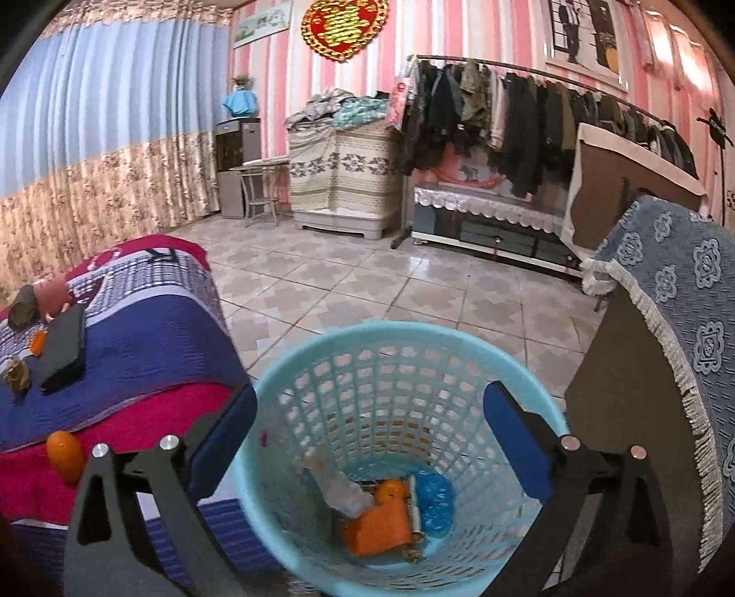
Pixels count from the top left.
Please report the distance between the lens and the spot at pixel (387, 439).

0.35 meters

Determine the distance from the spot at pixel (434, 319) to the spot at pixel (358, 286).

0.42 meters

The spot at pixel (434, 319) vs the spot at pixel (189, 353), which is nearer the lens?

the spot at pixel (189, 353)

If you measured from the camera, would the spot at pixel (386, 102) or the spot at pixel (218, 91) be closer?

the spot at pixel (386, 102)

